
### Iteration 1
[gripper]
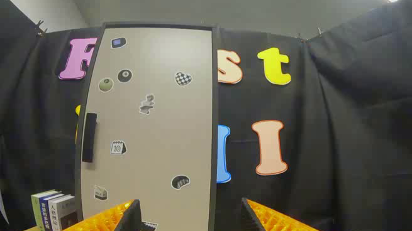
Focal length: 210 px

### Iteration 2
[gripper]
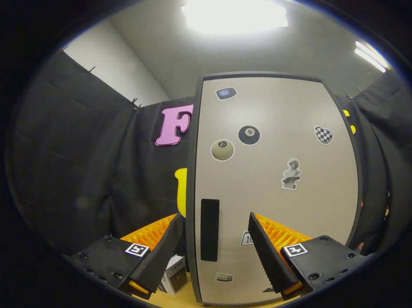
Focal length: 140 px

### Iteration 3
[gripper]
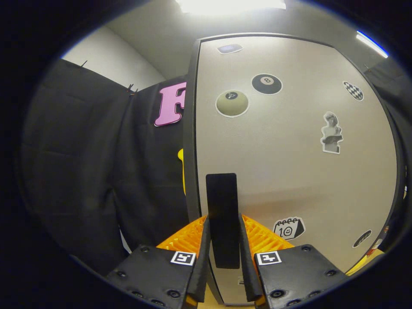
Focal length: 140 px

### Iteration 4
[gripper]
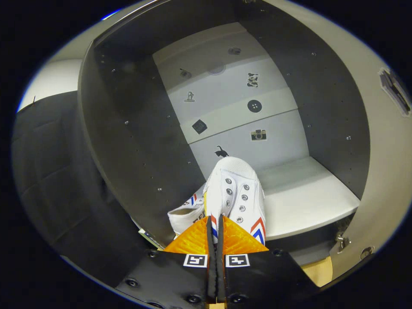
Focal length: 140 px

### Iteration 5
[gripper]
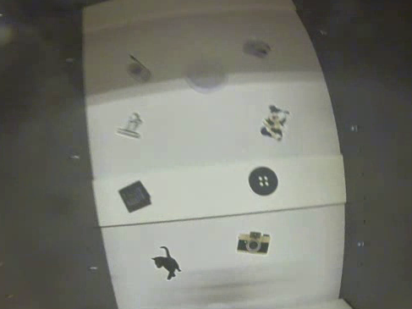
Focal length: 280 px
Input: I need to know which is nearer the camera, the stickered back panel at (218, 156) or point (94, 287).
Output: Point (94, 287).
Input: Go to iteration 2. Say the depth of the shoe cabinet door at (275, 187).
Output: 18.9 centimeters.
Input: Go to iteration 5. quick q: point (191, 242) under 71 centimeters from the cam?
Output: Yep.
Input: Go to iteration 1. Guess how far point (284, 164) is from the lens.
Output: 89.5 centimeters.
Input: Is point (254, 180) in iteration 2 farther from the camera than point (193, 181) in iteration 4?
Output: Nope.
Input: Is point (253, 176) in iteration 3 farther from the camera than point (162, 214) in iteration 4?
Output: Nope.
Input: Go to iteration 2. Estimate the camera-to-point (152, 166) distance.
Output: 74.7 centimeters.
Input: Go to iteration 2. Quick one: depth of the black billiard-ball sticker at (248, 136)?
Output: 22.9 centimeters.
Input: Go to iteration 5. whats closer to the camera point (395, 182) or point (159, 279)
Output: Point (395, 182).
